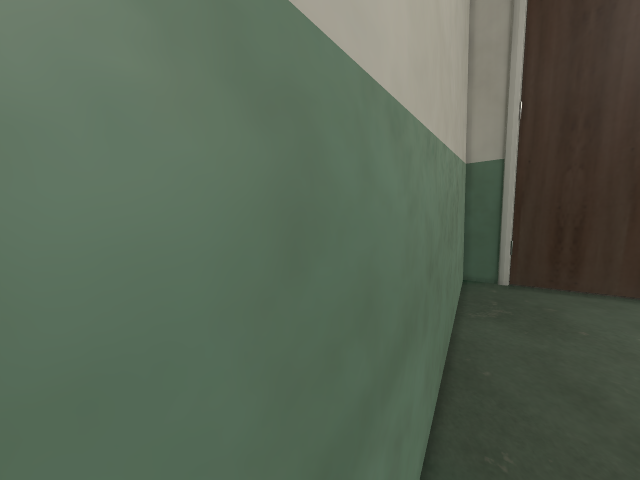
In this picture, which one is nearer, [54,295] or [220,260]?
[54,295]

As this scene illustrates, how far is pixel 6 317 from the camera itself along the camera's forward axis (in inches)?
2.42

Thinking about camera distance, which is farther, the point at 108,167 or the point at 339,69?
the point at 339,69

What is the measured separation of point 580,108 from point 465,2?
31.28 inches

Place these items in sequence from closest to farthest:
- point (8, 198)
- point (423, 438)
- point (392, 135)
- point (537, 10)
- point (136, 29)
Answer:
1. point (8, 198)
2. point (136, 29)
3. point (392, 135)
4. point (423, 438)
5. point (537, 10)

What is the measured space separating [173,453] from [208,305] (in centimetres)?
6.1

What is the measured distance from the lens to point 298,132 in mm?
155

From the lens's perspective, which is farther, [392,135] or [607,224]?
[607,224]

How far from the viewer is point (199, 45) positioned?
0.328 feet

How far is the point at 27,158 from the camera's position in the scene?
63 mm

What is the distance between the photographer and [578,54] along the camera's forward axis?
3.794 feet

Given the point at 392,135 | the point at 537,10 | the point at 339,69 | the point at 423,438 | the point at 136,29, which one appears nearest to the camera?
the point at 136,29

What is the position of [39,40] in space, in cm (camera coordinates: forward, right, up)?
(6.5, -7.8, 5.6)

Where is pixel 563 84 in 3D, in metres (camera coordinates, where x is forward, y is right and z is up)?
(1.204, 1.267, 0.809)

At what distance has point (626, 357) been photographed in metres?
0.847

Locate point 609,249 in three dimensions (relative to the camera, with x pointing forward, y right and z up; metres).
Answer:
(1.230, 1.539, -0.051)

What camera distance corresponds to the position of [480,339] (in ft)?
3.332

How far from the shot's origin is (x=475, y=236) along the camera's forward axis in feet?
5.112

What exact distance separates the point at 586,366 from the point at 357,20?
127.8 cm

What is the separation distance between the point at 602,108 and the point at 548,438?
1.520m

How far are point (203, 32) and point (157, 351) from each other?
5.34 inches

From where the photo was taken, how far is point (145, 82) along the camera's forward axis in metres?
0.085

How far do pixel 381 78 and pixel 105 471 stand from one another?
0.366 m
